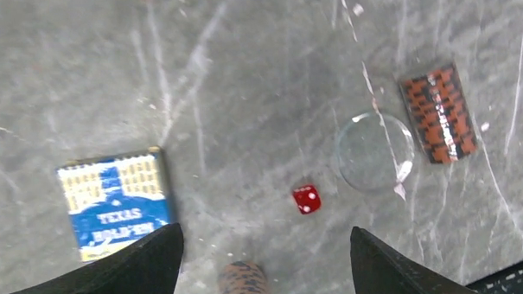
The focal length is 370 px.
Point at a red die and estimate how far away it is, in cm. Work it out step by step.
Location: (307, 198)
Edge pixels: (301, 186), (313, 211)
Span in pixels = sqrt((313 - 301)^2 + (211 - 186)^2) = 28 px
Real span ≈ 2.1 cm
Depth = focal length * real span / span in pixels = 370 * 2.1 / 28 = 27.8 cm
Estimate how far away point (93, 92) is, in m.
0.257
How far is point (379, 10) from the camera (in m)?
0.275
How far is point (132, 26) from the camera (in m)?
0.252
